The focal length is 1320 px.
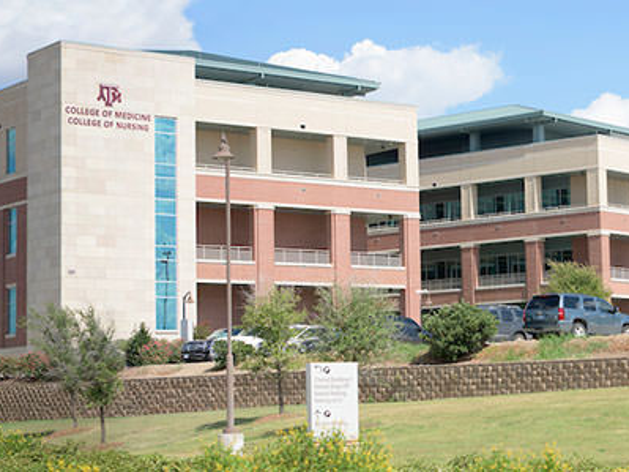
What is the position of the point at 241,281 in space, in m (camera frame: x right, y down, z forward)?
(-3.67, 2.31, 66.95)

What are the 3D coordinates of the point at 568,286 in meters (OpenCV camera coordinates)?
(14.69, 2.92, 76.96)

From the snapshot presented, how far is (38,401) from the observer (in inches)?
2095

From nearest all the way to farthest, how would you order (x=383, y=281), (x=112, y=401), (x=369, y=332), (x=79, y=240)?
1. (x=369, y=332)
2. (x=112, y=401)
3. (x=79, y=240)
4. (x=383, y=281)

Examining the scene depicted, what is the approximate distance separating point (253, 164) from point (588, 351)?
108 feet

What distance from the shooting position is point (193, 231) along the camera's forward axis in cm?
6490

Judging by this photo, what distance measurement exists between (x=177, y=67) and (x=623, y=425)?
40.2m

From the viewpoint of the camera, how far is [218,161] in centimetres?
6948

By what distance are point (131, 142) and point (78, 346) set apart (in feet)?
64.6

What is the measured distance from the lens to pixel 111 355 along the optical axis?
43949mm

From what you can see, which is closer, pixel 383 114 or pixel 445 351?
pixel 445 351

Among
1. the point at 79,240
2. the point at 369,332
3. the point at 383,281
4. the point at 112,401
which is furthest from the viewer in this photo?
the point at 383,281

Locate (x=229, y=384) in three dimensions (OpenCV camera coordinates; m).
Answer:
(-2.33, 4.05, 36.21)

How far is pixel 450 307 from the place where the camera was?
140 feet

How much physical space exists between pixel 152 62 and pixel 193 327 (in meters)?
12.9

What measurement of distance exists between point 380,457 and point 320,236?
189 ft

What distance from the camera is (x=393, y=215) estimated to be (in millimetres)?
73465

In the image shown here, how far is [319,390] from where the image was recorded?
29.7 metres

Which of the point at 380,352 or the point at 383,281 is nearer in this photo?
the point at 380,352

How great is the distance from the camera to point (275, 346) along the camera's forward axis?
39923 mm

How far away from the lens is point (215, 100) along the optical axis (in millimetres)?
66796

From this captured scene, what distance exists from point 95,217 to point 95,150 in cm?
312

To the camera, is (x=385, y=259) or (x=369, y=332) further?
(x=385, y=259)
